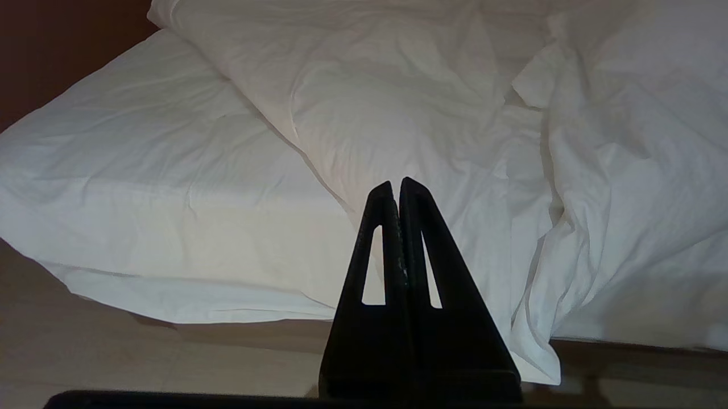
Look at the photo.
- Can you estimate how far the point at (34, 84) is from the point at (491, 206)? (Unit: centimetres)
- 172.2 cm
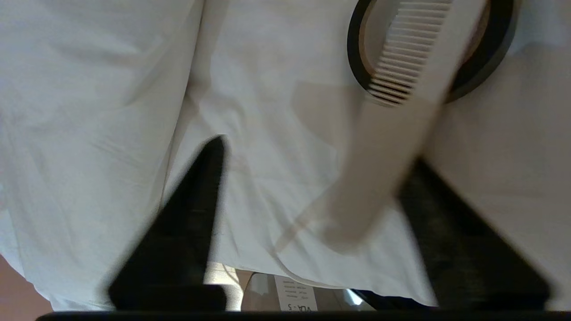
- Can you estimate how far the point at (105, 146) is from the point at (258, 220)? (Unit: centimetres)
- 11.3 cm
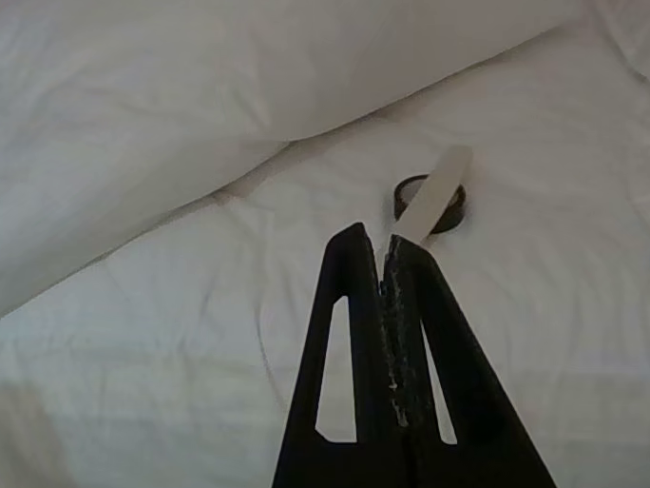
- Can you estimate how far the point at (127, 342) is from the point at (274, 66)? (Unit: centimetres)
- 23.1 cm
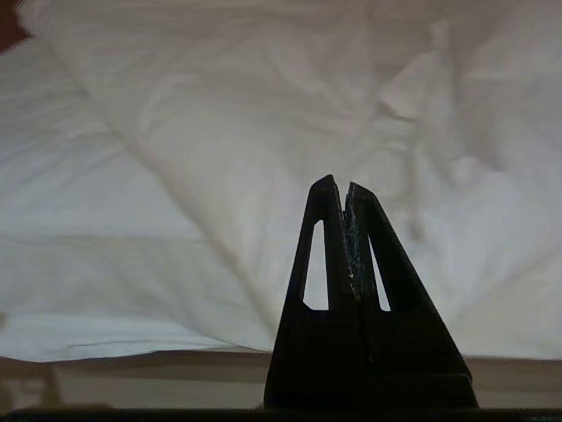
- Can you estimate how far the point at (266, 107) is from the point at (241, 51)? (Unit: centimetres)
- 15.7 cm
